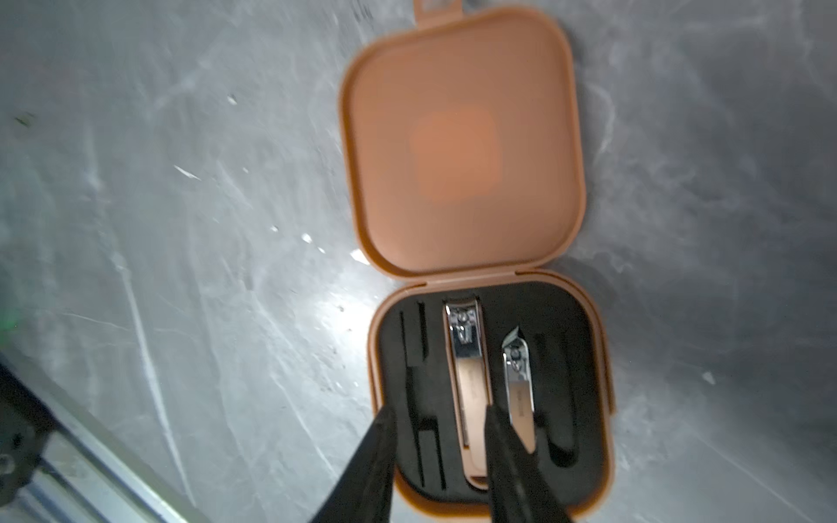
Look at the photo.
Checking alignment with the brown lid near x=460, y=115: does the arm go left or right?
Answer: right
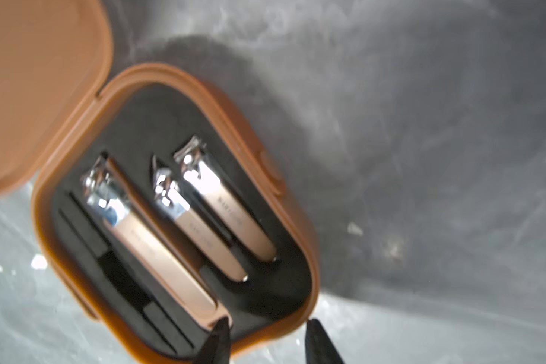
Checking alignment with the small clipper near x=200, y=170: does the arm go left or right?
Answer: left
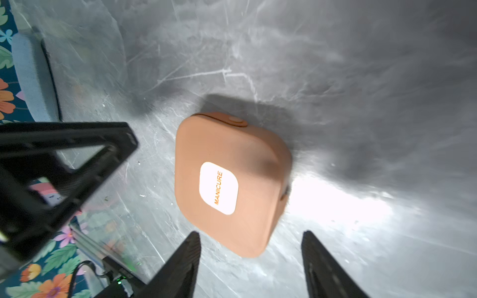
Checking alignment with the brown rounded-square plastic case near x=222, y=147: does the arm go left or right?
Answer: left
